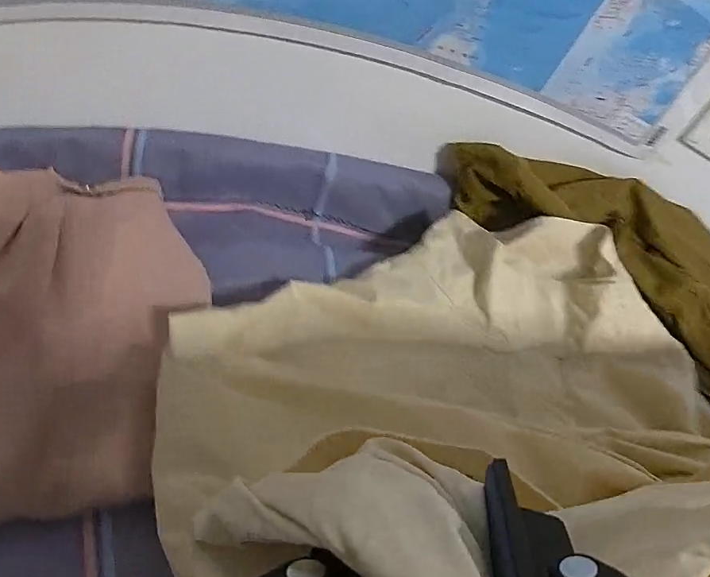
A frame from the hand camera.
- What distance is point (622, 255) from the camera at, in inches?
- 16.3 in.
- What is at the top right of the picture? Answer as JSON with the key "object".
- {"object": "map"}
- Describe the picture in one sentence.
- Pink, cream and olive-brown pieces of clothing or fabric lie on a greyish-purple cloth with pink and blue stripes, beside a white surface with a map on it, with black gripper parts at the bottom edge.
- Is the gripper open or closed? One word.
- Open
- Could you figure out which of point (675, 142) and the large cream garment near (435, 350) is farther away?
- Point (675, 142).
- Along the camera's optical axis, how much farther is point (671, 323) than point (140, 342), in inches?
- 6.0 in.
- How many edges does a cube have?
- 12 edges
